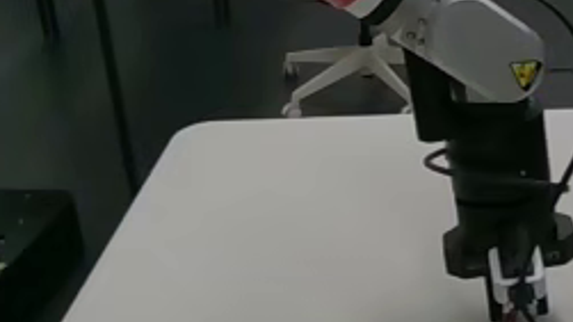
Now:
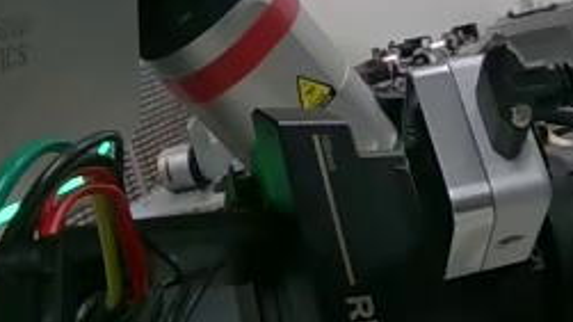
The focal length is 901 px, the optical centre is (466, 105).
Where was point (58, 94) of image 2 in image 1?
out of view
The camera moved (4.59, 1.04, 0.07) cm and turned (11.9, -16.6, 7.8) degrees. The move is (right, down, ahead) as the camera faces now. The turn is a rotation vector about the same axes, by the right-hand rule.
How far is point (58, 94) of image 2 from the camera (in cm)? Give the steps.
Match in image 1: out of view, so can't triangulate
Estimated depth ~ 30.0 cm
